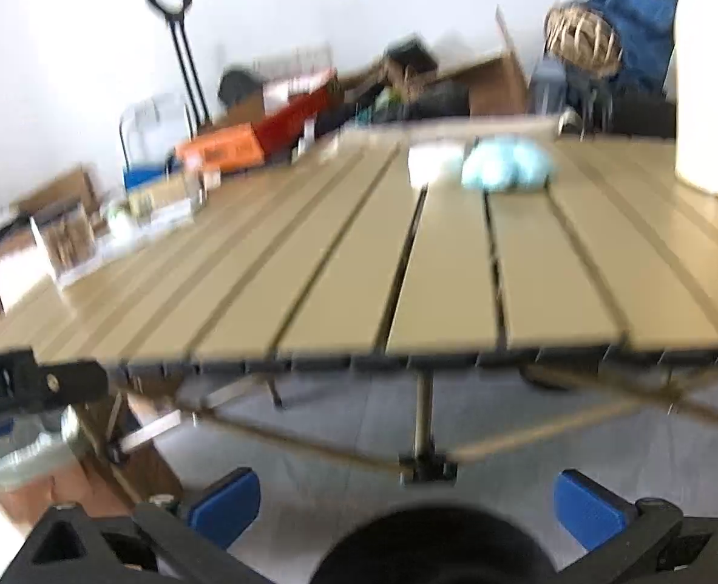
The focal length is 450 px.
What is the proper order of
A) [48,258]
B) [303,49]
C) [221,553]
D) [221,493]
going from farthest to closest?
[303,49]
[48,258]
[221,493]
[221,553]

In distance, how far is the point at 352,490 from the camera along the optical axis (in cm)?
74.0

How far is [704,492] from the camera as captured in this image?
52.9 cm

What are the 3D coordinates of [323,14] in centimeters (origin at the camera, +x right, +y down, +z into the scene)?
(-12.3, -79.9, 111.3)

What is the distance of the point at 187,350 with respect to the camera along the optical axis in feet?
0.87

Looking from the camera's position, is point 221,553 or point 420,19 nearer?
point 221,553

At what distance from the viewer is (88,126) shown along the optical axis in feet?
4.51

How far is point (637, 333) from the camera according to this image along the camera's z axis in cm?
18.7

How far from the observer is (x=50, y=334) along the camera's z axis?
0.37 m

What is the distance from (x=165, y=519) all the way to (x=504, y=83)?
2.877 feet

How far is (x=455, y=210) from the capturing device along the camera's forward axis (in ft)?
1.26

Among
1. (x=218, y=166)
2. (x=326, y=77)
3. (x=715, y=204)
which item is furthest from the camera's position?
(x=326, y=77)

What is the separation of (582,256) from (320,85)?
2.717 ft

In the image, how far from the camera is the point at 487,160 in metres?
0.42

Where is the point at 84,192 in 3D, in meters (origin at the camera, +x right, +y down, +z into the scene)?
(-1.053, -0.419, 1.473)

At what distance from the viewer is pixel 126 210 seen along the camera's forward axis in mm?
685

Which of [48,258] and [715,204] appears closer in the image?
[715,204]

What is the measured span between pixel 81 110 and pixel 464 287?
170.1 cm

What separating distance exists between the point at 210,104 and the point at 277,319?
4.145 feet

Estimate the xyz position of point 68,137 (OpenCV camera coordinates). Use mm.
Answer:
(-1119, -636, 1405)

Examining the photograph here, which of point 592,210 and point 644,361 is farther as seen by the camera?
point 592,210

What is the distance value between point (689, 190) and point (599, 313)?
0.947ft

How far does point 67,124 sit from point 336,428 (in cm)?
151.7
